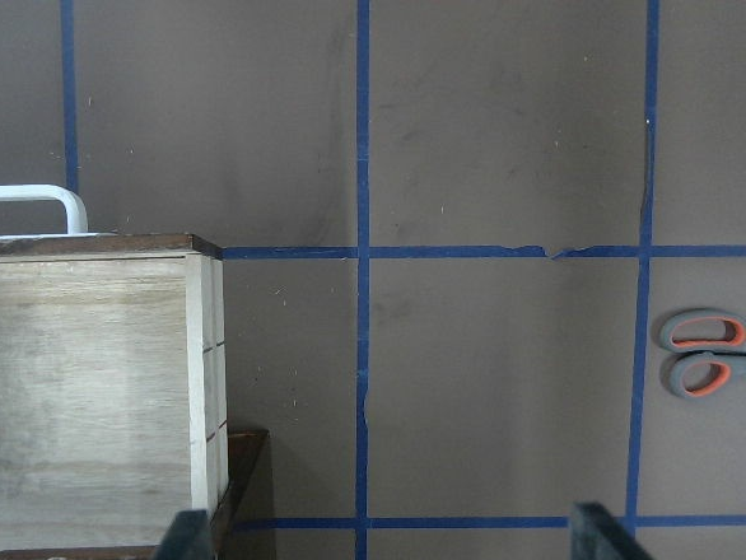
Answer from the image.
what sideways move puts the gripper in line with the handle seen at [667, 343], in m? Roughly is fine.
0.26 metres right
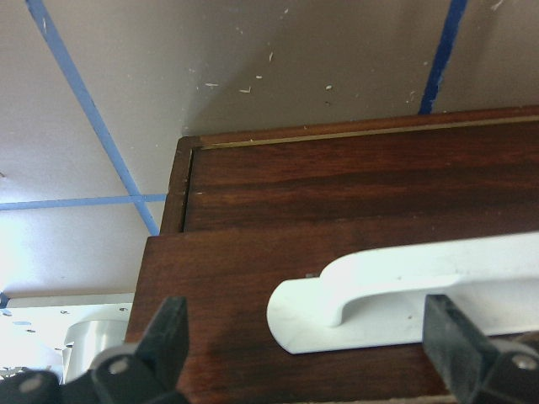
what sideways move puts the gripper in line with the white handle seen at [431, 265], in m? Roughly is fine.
0.04 metres right
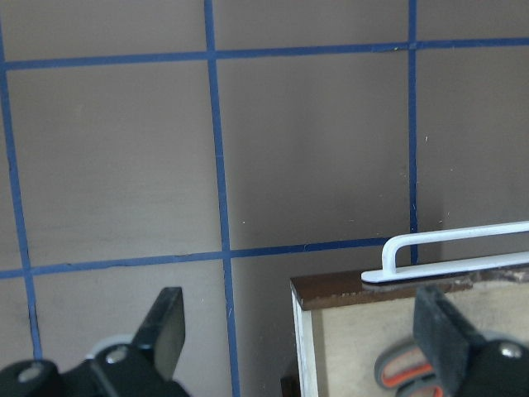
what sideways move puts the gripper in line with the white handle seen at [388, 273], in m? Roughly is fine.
0.09 metres right
